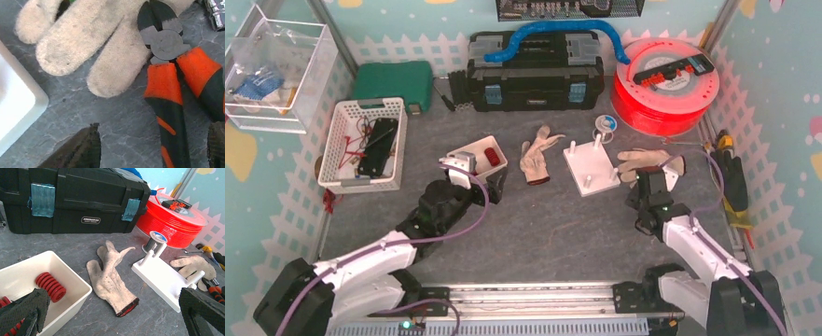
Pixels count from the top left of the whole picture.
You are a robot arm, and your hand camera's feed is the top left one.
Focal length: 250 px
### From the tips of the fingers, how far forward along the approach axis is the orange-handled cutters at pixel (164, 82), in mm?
approx. 35 mm

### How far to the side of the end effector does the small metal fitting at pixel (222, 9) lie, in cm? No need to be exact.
right 4 cm

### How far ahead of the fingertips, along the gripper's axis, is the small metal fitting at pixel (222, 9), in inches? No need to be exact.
approx. 2 in

